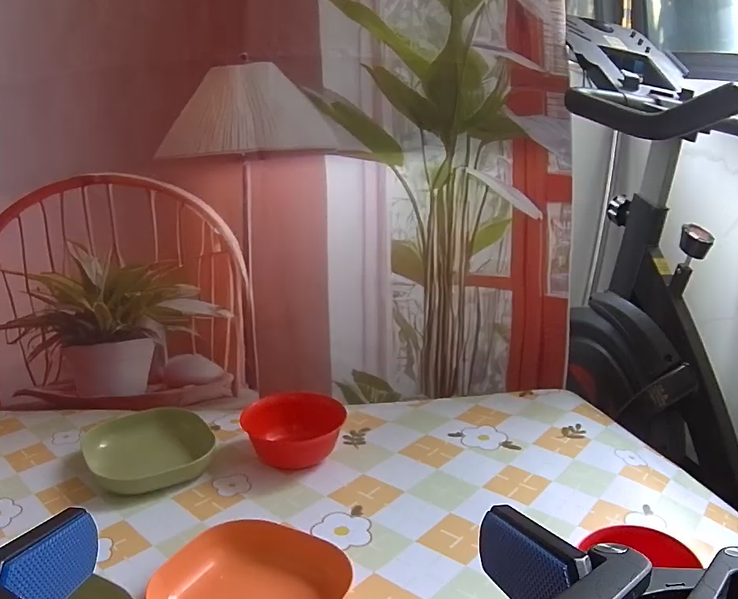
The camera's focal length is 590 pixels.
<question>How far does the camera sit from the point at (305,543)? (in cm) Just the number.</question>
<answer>46.1</answer>
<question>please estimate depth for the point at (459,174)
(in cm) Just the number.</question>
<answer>84.6</answer>
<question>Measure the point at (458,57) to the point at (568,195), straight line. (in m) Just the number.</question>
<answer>0.271</answer>
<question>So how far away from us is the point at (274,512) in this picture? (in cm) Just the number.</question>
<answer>54.2</answer>
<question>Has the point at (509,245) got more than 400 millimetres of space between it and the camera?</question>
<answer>yes</answer>
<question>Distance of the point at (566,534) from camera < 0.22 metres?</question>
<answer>no</answer>
